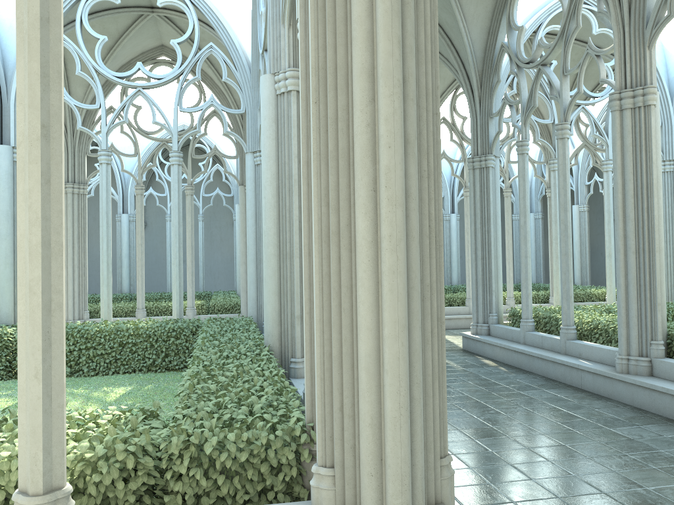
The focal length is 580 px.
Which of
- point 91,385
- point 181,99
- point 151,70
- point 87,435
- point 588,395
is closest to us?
point 87,435

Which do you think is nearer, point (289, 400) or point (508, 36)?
point (289, 400)

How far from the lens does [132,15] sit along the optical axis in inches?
531

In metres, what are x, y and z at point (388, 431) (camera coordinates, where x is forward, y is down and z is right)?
(2.78, 0.85, 0.24)

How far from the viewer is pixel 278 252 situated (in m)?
6.71

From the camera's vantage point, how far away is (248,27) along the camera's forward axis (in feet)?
40.5

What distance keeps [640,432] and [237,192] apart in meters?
19.4

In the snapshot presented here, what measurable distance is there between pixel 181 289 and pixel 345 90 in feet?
28.8

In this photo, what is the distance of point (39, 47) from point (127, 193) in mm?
22021

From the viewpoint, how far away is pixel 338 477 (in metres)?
2.93

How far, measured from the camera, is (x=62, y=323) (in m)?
2.77

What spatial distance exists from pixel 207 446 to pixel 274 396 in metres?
1.00

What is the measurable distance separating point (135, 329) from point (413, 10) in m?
8.24

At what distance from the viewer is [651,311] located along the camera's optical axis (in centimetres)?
747

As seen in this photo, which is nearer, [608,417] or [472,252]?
[608,417]

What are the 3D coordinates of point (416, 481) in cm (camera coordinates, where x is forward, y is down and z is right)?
(287, 113, 39)

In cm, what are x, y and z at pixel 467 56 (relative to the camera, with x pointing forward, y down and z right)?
(1185, -399, 265)

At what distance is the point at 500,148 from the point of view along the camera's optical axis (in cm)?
1234

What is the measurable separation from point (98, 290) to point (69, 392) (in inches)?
783

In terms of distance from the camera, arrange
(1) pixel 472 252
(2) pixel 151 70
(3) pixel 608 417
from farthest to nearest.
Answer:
(2) pixel 151 70 → (1) pixel 472 252 → (3) pixel 608 417

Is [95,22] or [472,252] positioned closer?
[472,252]

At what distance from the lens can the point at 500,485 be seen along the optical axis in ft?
15.7

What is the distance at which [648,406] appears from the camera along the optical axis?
278 inches
